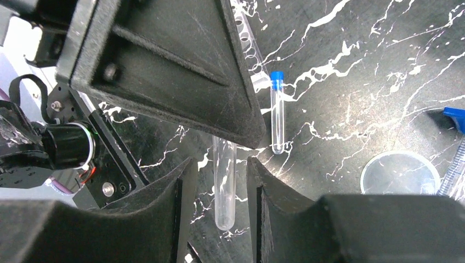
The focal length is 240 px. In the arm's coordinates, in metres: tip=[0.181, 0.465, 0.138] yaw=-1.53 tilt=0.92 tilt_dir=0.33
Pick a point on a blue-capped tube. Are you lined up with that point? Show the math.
Blue-capped tube: at (276, 74)
Where the gripper would land if it went straight down: (262, 148)
Error right in the image ≈ 0.018 m
Error up in the image ≈ 0.076 m
Image right, in the arm's axes = (cos(yaw), sin(yaw)) = (cos(-1.53), sin(-1.53)) = (0.041, -0.999)
Image up, in the arm's axes = (-sin(yaw), cos(yaw)) = (0.999, 0.041)
Move = error right × image right + error up × image up = 0.018 × (0.041, -0.999) + 0.076 × (0.999, 0.041) = (0.077, -0.015) m
New position = tip + move = (0.181, 0.465) + (0.077, -0.015) = (0.258, 0.450) m
Distance to move = √(0.077² + (-0.015)²) = 0.078 m
Lined up (within 0.02 m)? 0.078 ≥ 0.02, so no
